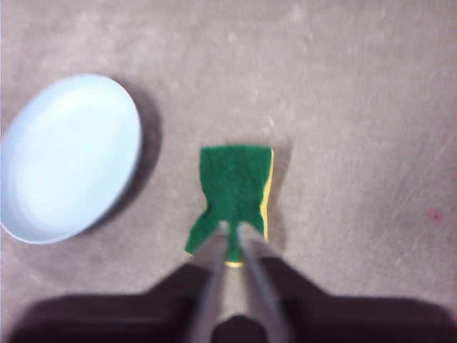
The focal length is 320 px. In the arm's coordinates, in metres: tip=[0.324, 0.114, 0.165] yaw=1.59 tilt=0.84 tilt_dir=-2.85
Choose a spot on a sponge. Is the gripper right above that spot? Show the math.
Sponge: pixel (232, 194)
Going straight down, the gripper lands at: (286, 276)
Offset right in the image ≈ -0.037 m
Offset up in the image ≈ 0.064 m
Image right, in the arm's axes = (cos(yaw), sin(yaw)) = (cos(1.59), sin(1.59)) = (-0.019, 1.000)
Image up, in the arm's axes = (-sin(yaw), cos(yaw)) = (-1.000, -0.019)
Move = offset right · image right + offset up · image up = -0.037 · (-0.019, 1.000) + 0.064 · (-1.000, -0.019) = (-0.063, -0.038) m
Goal = tip + move = (0.324, 0.114) + (-0.063, -0.038) = (0.261, 0.076) m
Length of the move = √((-0.063)² + (-0.038)²) = 0.074 m
Lined up (within 0.02 m)? 0.074 ≥ 0.02, so no
